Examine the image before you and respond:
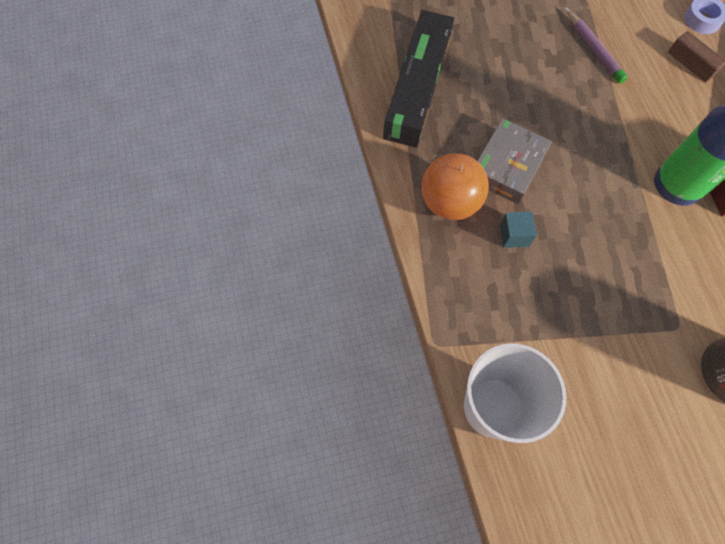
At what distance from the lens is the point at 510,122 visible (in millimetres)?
734

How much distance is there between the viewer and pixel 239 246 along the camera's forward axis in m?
1.394

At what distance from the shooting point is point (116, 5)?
5.447 ft

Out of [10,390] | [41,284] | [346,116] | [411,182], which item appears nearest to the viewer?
[411,182]

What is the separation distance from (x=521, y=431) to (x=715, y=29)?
64.6 cm

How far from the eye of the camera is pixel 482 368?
588mm

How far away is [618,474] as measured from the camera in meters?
0.607

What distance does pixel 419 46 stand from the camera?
758 millimetres

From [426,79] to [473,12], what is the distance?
0.176 m

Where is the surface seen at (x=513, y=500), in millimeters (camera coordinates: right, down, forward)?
(153, 231, 595)

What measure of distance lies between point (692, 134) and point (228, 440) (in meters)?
1.001

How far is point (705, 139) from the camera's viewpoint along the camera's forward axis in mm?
633

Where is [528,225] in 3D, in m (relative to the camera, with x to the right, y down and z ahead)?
(0.190, -0.053, 0.676)

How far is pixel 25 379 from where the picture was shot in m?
1.266

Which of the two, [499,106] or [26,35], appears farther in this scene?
[26,35]

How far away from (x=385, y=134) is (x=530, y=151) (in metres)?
0.179

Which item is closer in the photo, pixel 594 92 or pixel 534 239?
pixel 534 239
